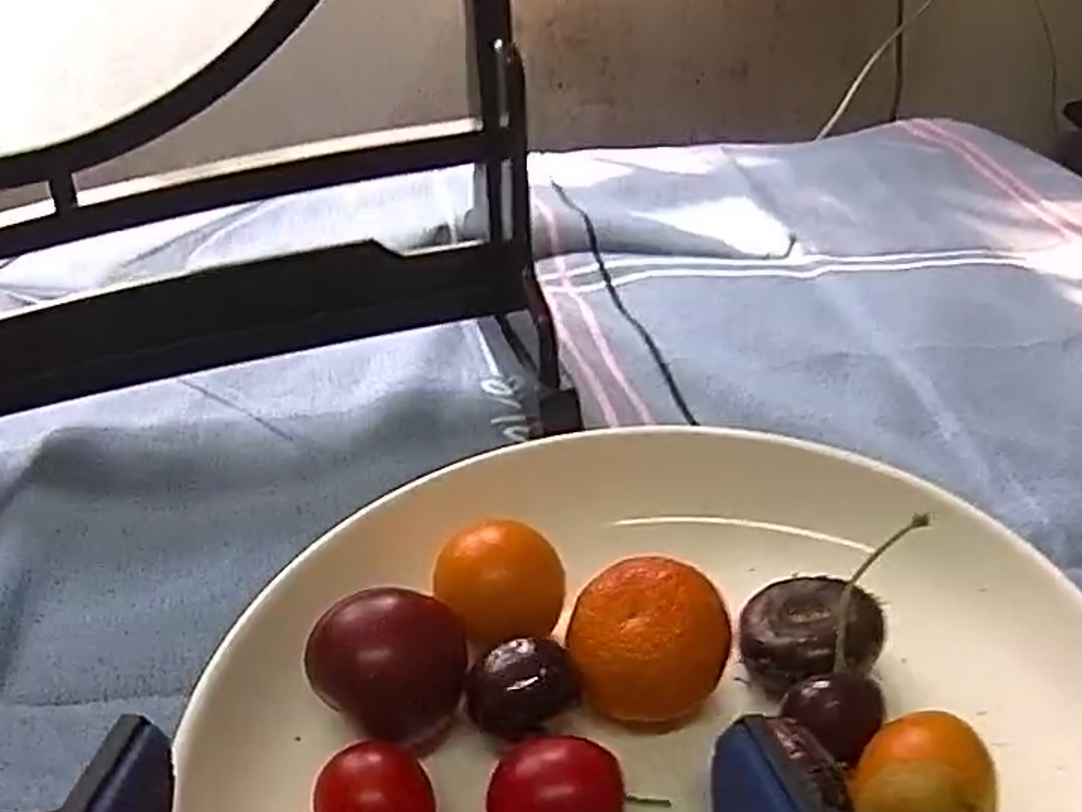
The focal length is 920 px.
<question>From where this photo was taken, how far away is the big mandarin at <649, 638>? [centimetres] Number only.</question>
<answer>22.4</answer>
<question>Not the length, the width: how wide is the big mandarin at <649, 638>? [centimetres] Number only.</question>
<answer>4.2</answer>
